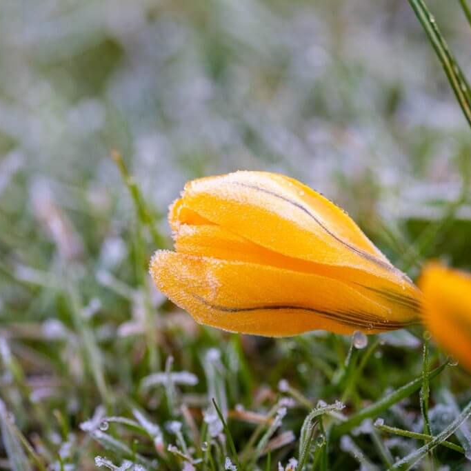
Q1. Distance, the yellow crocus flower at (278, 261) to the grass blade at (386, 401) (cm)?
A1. ~3.1 cm

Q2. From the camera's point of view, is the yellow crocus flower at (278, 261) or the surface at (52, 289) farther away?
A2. the surface at (52, 289)

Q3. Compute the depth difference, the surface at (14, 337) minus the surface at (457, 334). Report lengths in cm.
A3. ~8.9 cm

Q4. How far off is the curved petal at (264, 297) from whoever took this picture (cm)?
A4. ~13.8 cm

